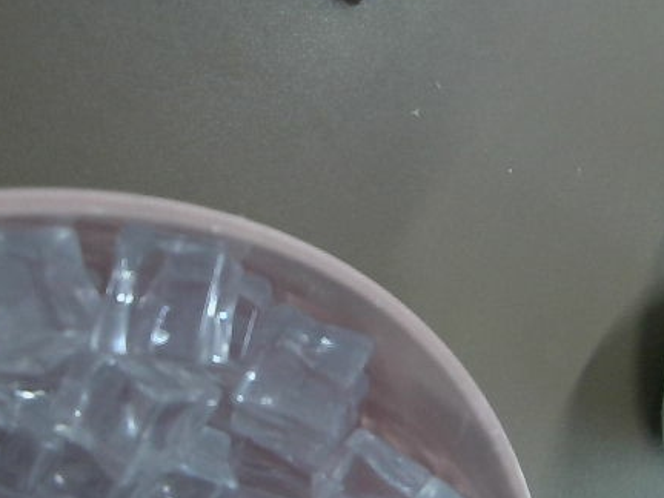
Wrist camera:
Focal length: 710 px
1. Guess how far the spot at pixel (552, 388) is from the lens.
(1) 11.2 inches
(2) 6.8 inches
1
2. How far does the camera sit from the spot at pixel (637, 326)?
(1) 6.0 inches
(2) 12.0 inches
(3) 48.1 inches
(4) 24.0 inches
2
3. Determine whether the spot at pixel (85, 295) is positioned farther from the camera than the spot at pixel (169, 71).
(1) No
(2) Yes
1
4. So how far away from us is the spot at pixel (82, 286) in this picture?
(1) 5.2 inches
(2) 1.6 inches
(3) 2.9 inches
1
5. Find the real distance, not the image one, between the spot at pixel (431, 25) and the spot at pixel (82, 286).
(1) 6.3 inches
(2) 13.5 inches
(3) 1.4 inches
(4) 3.0 inches
1
6. Find the distance between the spot at pixel (440, 269) and the camera.
(1) 10.1 inches
(2) 5.0 inches
1
7. Give me the depth of the spot at pixel (431, 25).
(1) 17.8 inches
(2) 9.6 inches
(3) 2.8 inches
(4) 5.1 inches
2
